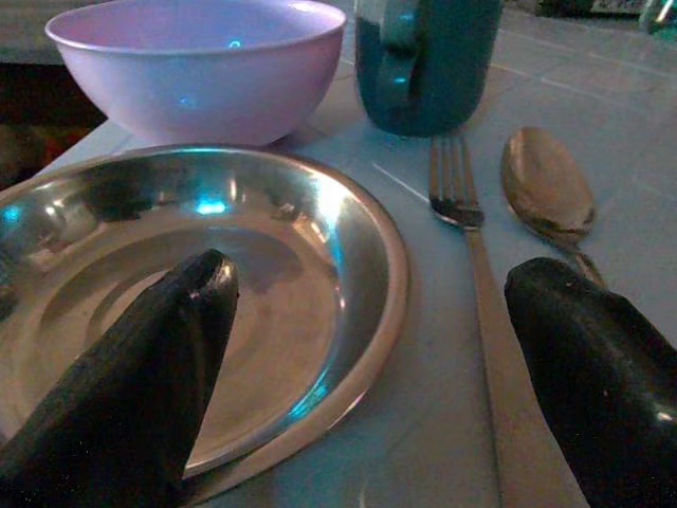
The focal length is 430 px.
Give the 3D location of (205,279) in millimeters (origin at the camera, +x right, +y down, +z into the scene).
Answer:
(-26, 6, 83)

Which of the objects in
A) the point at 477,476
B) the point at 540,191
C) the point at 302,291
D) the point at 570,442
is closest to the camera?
the point at 570,442

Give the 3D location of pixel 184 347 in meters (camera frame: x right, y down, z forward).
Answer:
(-0.026, 0.017, 0.072)

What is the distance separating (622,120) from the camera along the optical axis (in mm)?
284

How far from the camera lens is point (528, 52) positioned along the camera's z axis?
41.5cm

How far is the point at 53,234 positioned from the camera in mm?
158

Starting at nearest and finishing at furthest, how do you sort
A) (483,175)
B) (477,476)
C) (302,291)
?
(477,476), (302,291), (483,175)

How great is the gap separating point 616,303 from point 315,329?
3.53 inches

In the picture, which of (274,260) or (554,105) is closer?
(274,260)

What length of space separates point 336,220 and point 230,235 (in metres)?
0.05

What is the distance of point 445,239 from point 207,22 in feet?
0.68

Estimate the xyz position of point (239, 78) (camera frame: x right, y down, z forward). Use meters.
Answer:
(-0.041, -0.069, 0.175)

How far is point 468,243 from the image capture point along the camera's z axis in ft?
0.56

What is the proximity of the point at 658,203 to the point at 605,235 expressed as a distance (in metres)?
0.05

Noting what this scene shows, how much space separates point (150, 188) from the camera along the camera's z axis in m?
0.18

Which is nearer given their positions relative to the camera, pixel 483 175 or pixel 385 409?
pixel 385 409

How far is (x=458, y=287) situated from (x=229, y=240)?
9.1 cm

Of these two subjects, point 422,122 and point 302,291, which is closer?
point 302,291

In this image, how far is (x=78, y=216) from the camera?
0.16 metres

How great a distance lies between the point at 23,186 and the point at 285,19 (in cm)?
18.4

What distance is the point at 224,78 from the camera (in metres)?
0.17

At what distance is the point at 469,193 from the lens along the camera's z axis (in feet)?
0.65

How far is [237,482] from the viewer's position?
8.1cm
